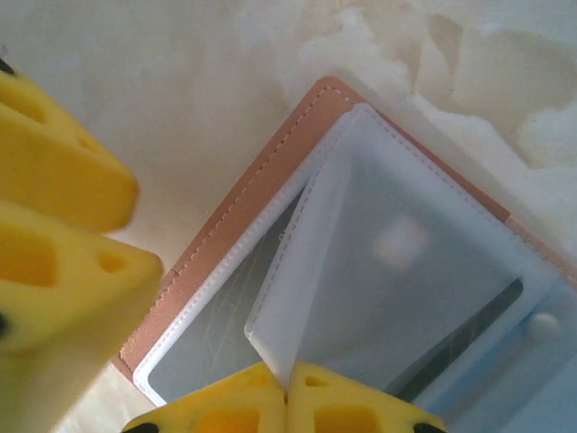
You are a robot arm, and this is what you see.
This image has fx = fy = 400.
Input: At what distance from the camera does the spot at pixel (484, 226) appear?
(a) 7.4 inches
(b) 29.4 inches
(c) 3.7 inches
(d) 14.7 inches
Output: (c)
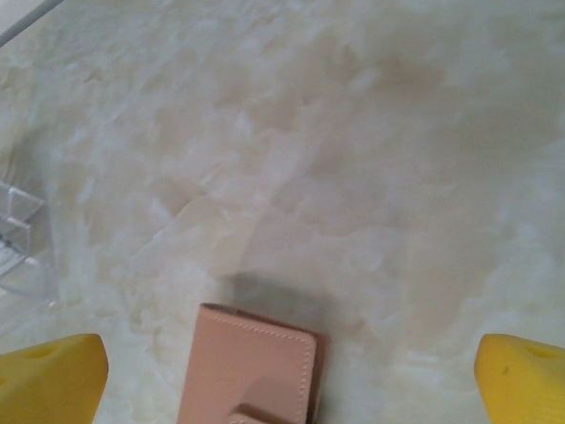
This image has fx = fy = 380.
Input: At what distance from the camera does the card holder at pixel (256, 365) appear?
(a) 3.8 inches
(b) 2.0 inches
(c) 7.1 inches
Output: (c)
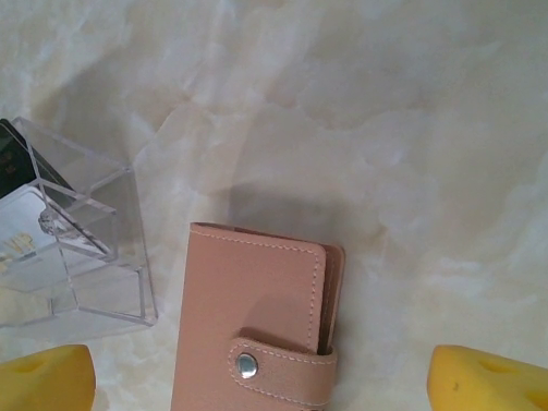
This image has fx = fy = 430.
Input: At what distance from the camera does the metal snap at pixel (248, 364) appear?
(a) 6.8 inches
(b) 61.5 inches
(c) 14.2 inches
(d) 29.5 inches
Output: (a)
